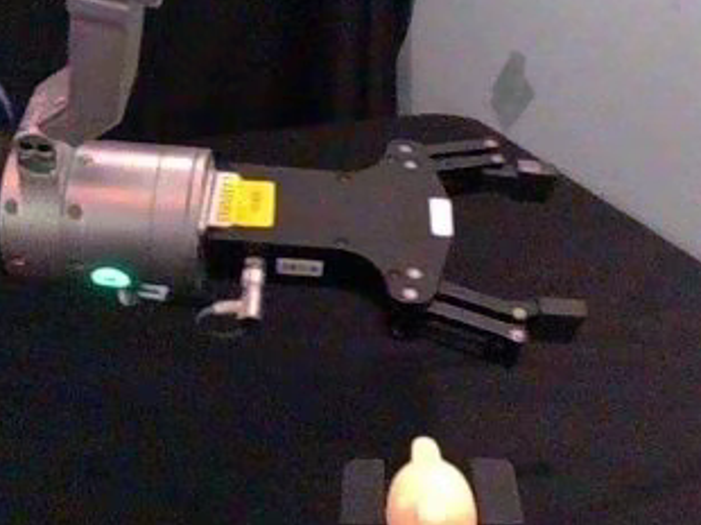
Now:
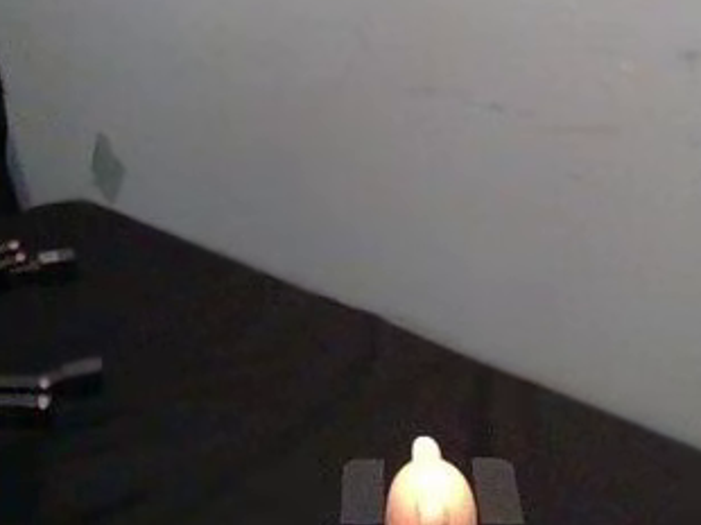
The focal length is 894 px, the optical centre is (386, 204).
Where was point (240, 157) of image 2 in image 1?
[693, 111]
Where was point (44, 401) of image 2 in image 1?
[517, 334]
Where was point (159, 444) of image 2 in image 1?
[564, 411]
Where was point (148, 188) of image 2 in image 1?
[555, 123]
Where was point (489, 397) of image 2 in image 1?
out of view
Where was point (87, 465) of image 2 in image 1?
[481, 408]
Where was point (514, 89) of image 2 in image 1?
out of view
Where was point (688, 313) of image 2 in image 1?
out of view
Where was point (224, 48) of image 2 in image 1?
out of view
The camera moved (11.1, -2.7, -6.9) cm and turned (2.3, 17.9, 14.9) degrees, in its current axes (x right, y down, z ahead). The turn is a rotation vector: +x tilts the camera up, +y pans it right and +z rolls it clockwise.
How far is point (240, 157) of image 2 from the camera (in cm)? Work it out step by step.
Match in image 1: (693, 111)
Lens distortion: small
Corrected for the turn = (693, 111) rotated by (-2.3, -17.9, -14.9) degrees = (377, 114)
Disparity in x = 377 − 240 = 137 px
Pixels from centre = 377 − 386 = -9 px
Depth = (focal length × move right − pixels from centre × move ahead) / disparity = (894 × 11.1 − (-9) × (-6.9)) / 137 = (9923.4 − 62.1) / 137 = 9861.3 / 137 = 72.0 cm
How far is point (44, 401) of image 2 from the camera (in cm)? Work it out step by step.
Match in image 1: (517, 334)
Lens distortion: small
Corrected for the turn = (517, 334) rotated by (-2.3, -17.9, -14.9) degrees = (273, 369)
Disparity in x = 273 − 44 = 229 px
Pixels from centre = 273 − 386 = -113 px
Depth = (focal length × move right − pixels from centre × move ahead) / disparity = (894 × 11.1 − (-113) × (-6.9)) / 229 = (9923.4 − 779.7) / 229 = 9143.7 / 229 = 39.9 cm
